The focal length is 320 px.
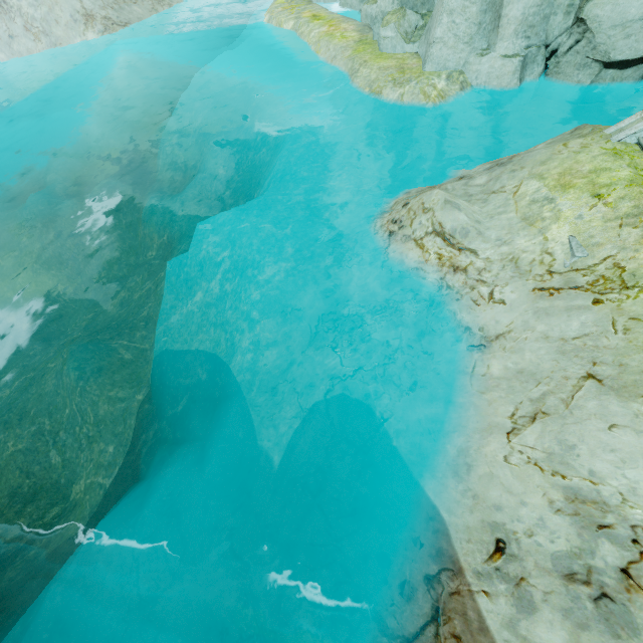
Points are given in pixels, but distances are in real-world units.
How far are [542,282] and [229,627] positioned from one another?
724 centimetres

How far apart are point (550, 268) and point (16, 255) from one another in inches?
1004

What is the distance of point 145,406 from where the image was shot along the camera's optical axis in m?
10.6

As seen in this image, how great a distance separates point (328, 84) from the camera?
14719 millimetres

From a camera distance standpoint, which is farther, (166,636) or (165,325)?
(165,325)

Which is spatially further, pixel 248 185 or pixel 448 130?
pixel 248 185

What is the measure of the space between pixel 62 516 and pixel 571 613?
1436 cm

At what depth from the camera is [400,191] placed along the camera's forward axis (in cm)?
860

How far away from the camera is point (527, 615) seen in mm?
3297

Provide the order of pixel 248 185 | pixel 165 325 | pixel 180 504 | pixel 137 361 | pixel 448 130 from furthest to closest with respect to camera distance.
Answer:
pixel 248 185 > pixel 137 361 > pixel 448 130 > pixel 165 325 > pixel 180 504

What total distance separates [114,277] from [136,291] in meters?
4.78

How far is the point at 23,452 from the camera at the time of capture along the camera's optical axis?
12289 mm

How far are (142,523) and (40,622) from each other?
182cm

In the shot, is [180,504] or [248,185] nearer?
[180,504]

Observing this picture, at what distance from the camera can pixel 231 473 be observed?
6121mm

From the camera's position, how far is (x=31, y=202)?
18.8 meters

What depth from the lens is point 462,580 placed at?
375 cm

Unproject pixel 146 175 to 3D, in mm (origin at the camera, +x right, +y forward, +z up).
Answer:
(-11835, 21703, 9868)

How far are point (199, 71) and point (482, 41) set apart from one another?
17.0 meters

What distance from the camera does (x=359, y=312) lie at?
6.81 meters

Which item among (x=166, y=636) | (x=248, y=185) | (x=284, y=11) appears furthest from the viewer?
(x=284, y=11)

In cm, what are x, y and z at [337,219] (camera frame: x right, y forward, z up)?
(42, 871, 276)

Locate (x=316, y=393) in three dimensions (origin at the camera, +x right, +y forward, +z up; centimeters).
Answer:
(-9, 634, -142)
